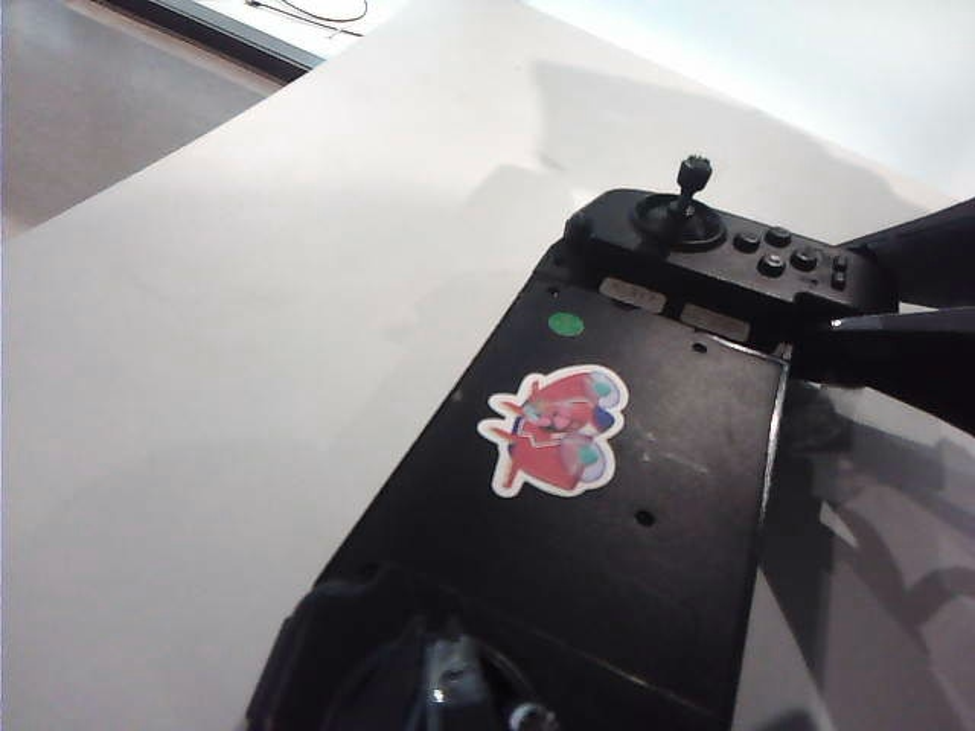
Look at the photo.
| the red cartoon sticker z distance from camera | 17 centimeters |
